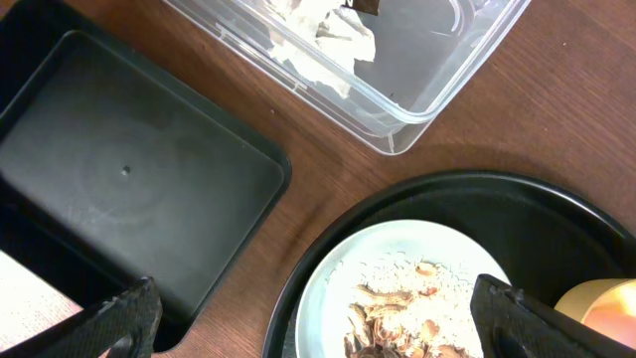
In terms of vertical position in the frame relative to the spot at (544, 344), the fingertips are further up.
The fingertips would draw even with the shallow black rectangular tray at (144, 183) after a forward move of 7.5 inches.
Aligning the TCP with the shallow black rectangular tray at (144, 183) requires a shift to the left.
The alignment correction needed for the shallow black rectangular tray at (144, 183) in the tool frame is 6.3 inches to the left and 2.3 inches down.
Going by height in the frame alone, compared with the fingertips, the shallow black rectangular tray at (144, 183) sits higher.
